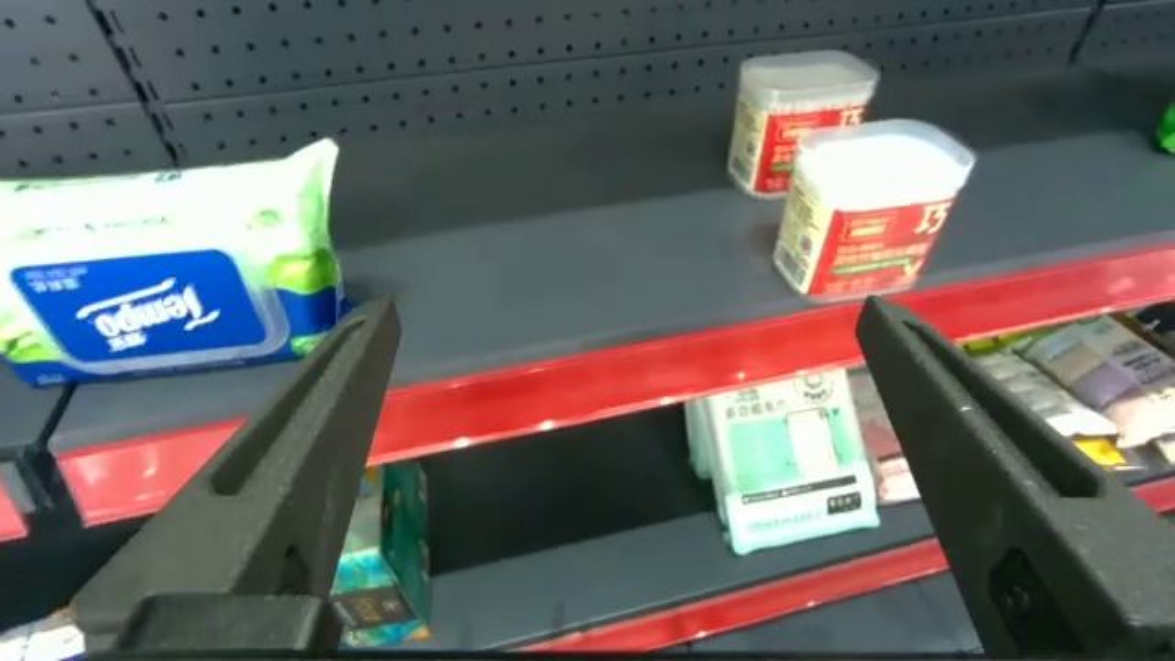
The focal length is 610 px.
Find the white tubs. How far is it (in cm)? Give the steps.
Pixel: (865, 208)
Edges: (813, 300), (904, 120)
Span in pixels = sqrt((904 - 813)^2 + (300 - 120)^2) = 202 px
Physical span: about 11.0 cm
Depth = focal length * physical span / span in pixels = 610 * 11.0 / 202 = 33.2 cm
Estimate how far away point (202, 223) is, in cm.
27.1
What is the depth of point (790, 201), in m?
0.36
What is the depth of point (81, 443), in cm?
28.8
